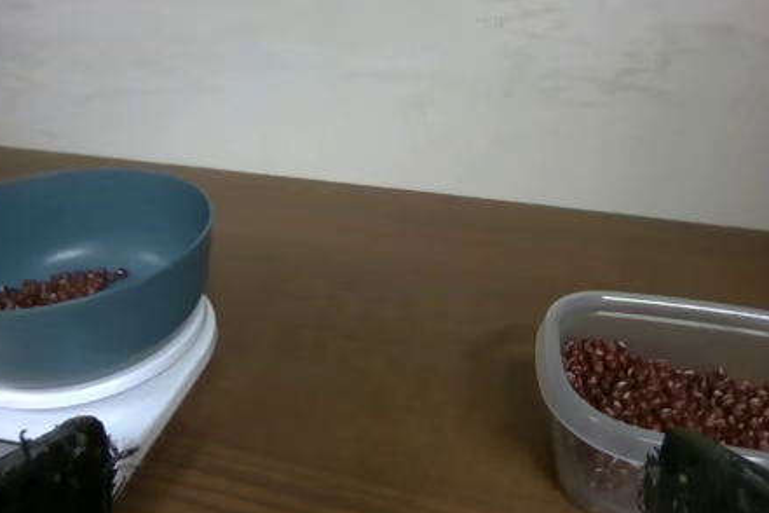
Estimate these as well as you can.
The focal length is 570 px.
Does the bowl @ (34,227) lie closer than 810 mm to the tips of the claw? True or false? true
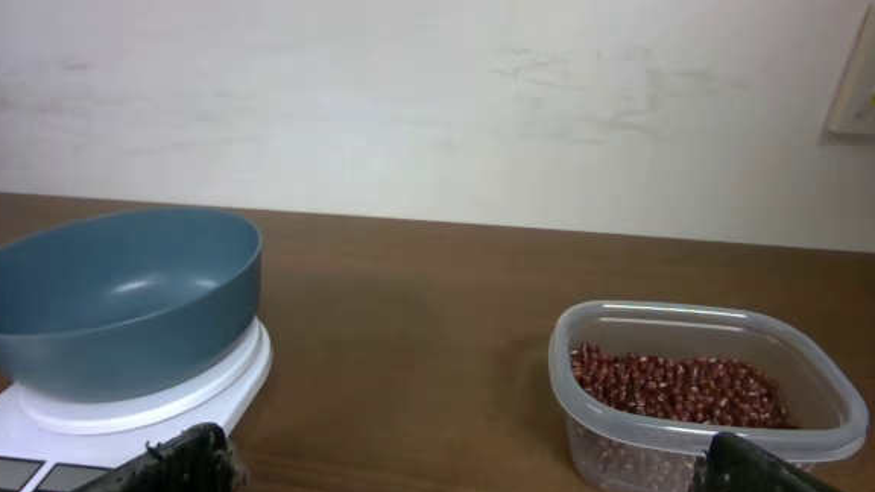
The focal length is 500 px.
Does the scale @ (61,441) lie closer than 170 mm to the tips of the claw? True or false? false
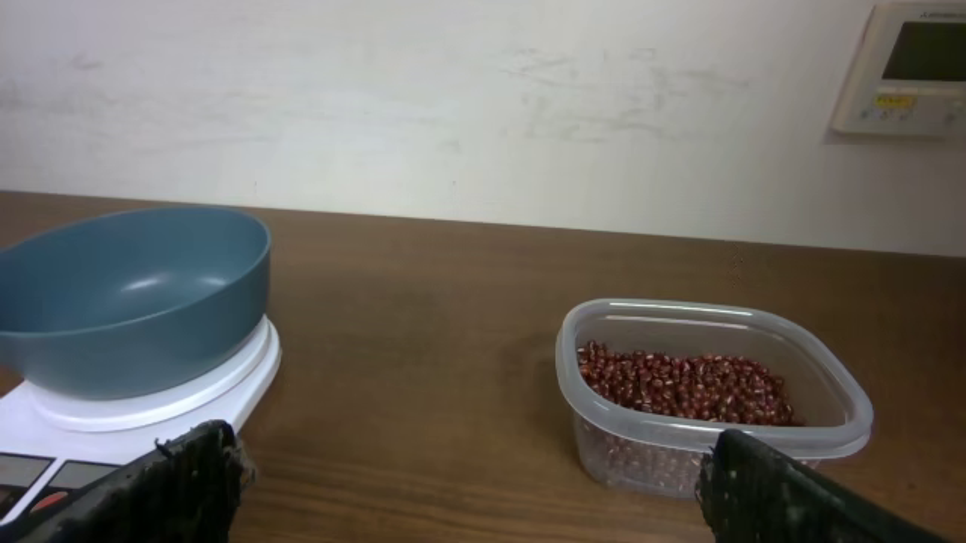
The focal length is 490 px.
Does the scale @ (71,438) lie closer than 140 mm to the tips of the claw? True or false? false
